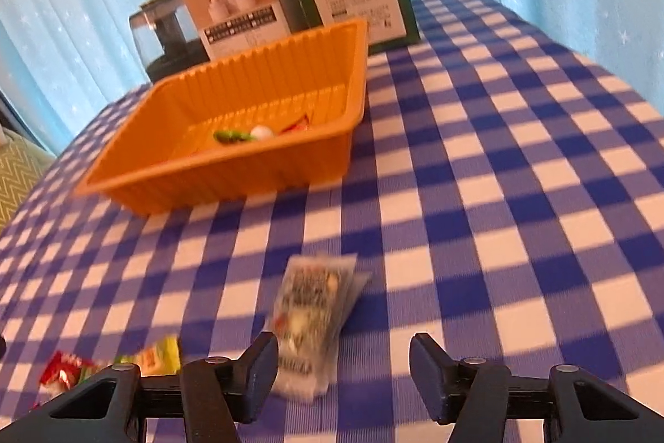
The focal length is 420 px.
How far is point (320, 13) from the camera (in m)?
0.451
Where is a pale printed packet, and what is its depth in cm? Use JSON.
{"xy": [313, 302], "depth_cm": 22.4}
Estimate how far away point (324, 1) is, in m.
0.440
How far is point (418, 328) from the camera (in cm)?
21.7
